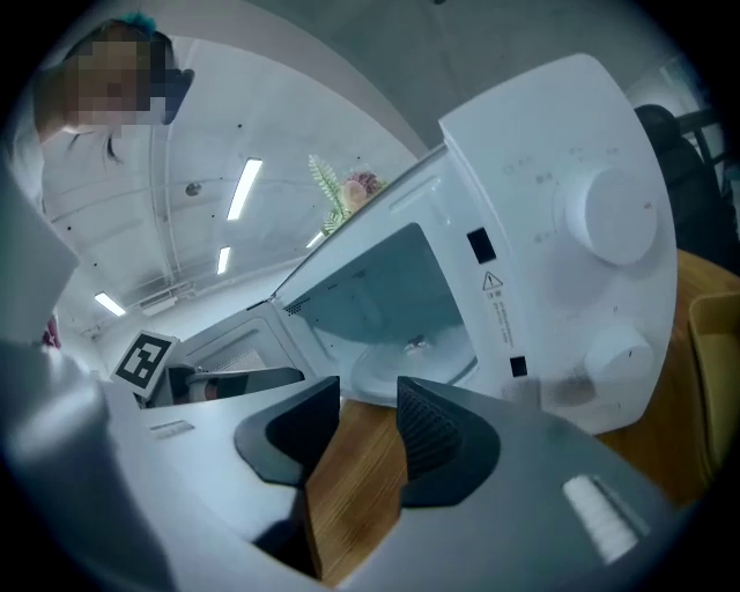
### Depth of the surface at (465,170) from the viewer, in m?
~0.072 m

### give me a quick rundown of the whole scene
A gripper with dark fingertips is open in front of a white microwave whose door is open, on a wooden surface. Flowers show above the microwave, and a yellowish tray-like item is at the right edge. A person with a pixelated face is at the upper left, under a white ceiling with strip lights.

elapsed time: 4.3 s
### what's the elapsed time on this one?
The elapsed time is 4.3 s.

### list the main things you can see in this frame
A white microwave, gripper jaws, a wooden table, artificial-looking flowers, a black-and-white marker, a yellowish tray-like item, ceiling lights and a person with a blurred face.

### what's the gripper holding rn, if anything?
Nothing, the jaws are empty.

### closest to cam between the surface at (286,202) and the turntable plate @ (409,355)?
the turntable plate @ (409,355)

